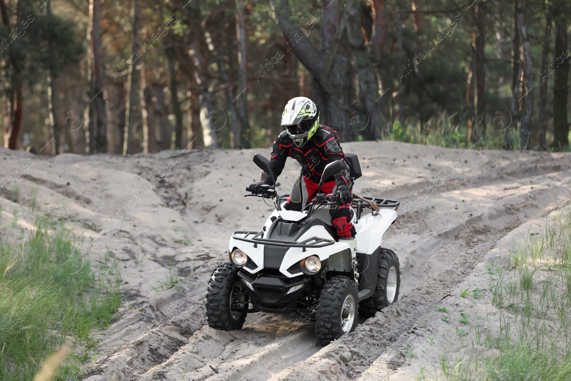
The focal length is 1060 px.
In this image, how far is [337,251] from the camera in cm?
990

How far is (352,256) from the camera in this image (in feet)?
34.6

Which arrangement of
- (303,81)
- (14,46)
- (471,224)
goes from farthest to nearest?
(303,81), (14,46), (471,224)

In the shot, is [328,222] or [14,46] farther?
[14,46]

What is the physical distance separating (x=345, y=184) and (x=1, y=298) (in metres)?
3.44

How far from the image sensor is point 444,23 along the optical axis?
161 feet

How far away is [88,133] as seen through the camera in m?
36.1

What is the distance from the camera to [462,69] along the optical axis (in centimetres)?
4972

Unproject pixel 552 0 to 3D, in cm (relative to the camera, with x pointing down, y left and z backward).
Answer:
(-524, -737, -2919)

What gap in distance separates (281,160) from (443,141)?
1708 cm

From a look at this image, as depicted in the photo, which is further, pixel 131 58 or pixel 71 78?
pixel 71 78

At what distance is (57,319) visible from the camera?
34.8ft

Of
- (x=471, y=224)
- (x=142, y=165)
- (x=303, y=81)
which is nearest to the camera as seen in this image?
(x=471, y=224)

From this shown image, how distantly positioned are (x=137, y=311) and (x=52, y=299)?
120 cm

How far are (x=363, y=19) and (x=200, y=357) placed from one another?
2842 cm

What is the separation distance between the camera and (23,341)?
9.25 metres

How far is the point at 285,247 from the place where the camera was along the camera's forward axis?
9695 millimetres

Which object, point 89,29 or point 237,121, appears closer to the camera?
point 89,29

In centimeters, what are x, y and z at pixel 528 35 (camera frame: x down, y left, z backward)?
(-421, -658, -2867)

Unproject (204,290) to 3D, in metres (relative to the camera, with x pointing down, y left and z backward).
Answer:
(1.26, 1.03, -13.41)

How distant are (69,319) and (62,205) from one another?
6959 millimetres

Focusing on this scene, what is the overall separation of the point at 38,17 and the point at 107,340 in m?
24.4

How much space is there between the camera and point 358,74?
99.2ft
